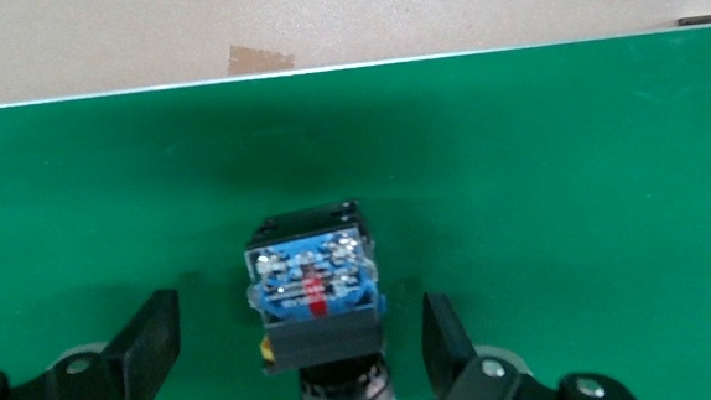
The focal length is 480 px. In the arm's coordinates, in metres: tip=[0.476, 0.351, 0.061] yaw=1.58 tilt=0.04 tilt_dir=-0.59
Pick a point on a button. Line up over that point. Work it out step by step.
Button: pixel (315, 300)
Where the gripper would land: (304, 310)
Error right in the image ≈ 0.005 m
Error up in the image ≈ 0.018 m
Image right, in the arm's axes = (cos(yaw), sin(yaw)) = (cos(1.58), sin(1.58)) = (-0.009, 1.000)
Image up, in the arm's axes = (-sin(yaw), cos(yaw)) = (-1.000, -0.009)
Move = error right × image right + error up × image up = 0.005 × (-0.009, 1.000) + 0.018 × (-1.000, -0.009) = (-0.018, 0.005) m
Target = tip + move = (0.476, 0.351) + (-0.018, 0.005) = (0.458, 0.356) m
Length of the move = √((-0.018)² + 0.005²) = 0.019 m
Lined up before the move (within 0.02 m)? 0.019 < 0.02, so yes
